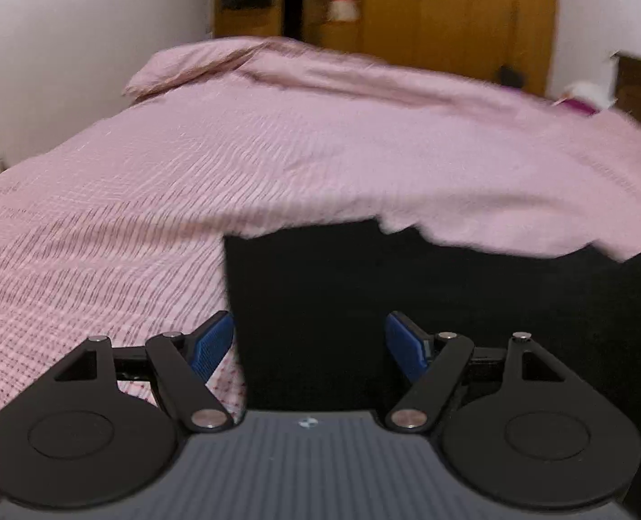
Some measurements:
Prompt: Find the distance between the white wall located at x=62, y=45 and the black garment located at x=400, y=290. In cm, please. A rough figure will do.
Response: roughly 194 cm

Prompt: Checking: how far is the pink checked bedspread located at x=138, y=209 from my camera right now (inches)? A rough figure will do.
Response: roughly 11 in

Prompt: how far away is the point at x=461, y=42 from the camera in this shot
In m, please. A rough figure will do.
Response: roughly 2.08 m

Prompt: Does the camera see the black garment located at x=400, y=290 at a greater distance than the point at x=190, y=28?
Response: no

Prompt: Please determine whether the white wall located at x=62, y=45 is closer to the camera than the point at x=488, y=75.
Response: yes

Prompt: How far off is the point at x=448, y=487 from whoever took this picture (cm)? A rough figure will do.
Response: roughly 4 cm

